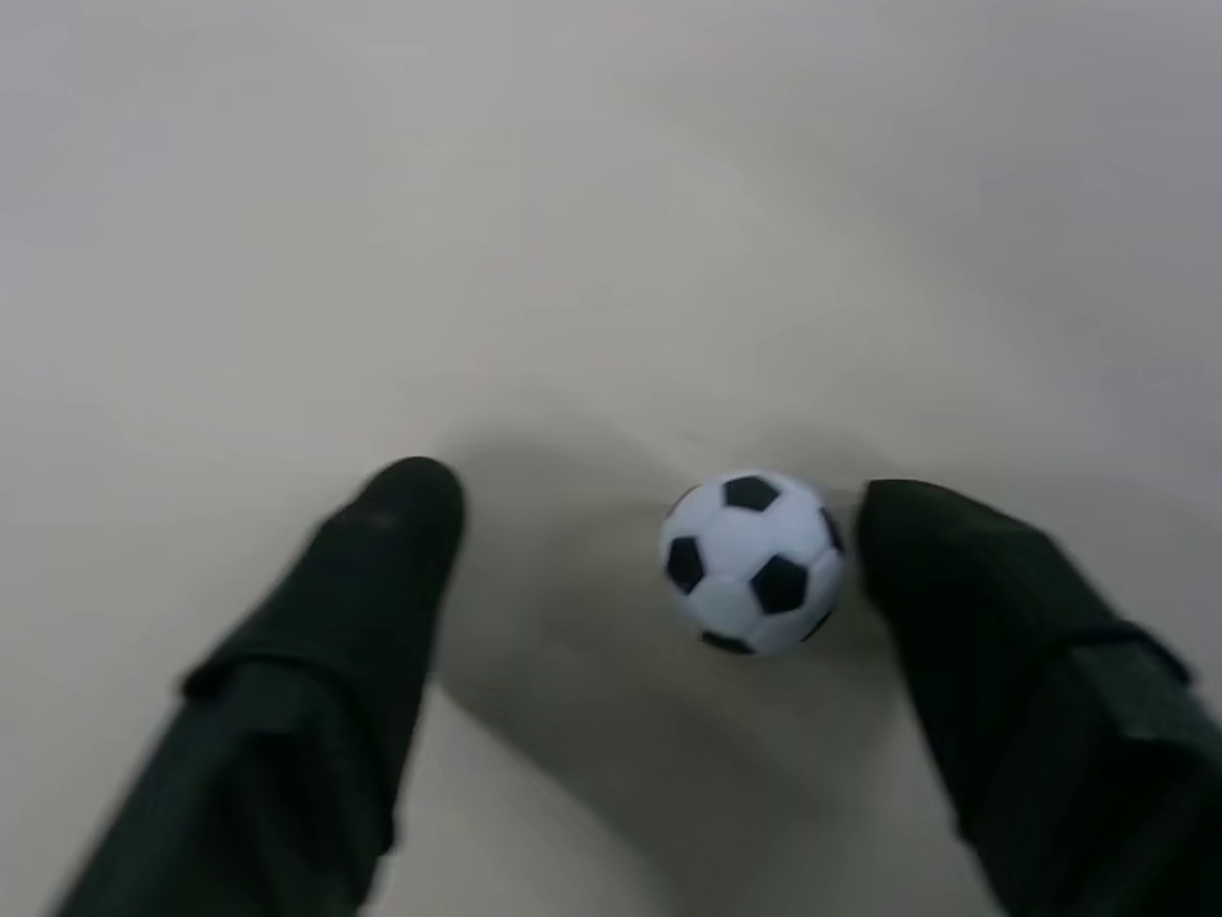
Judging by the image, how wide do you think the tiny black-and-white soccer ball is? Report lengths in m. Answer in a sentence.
I'd say 0.02 m.

